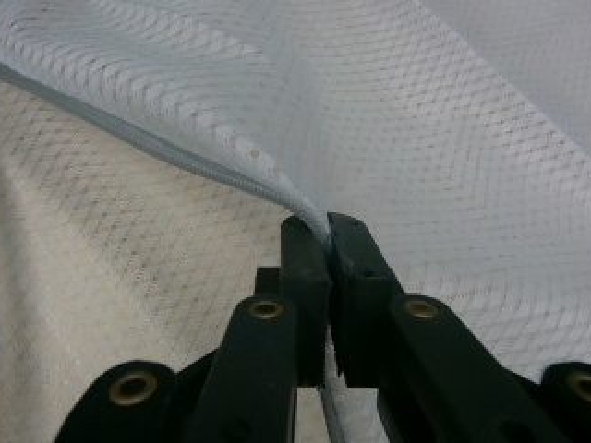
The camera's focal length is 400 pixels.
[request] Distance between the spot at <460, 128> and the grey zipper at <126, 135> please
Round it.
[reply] 17 centimetres
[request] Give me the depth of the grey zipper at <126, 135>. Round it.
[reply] 17 centimetres
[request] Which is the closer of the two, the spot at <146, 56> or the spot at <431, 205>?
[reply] The spot at <146, 56>
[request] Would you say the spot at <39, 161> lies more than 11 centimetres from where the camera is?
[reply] Yes
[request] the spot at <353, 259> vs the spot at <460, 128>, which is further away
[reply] The spot at <460, 128>
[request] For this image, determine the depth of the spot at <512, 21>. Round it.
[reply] 26 centimetres
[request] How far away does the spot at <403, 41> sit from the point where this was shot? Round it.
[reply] 22 centimetres
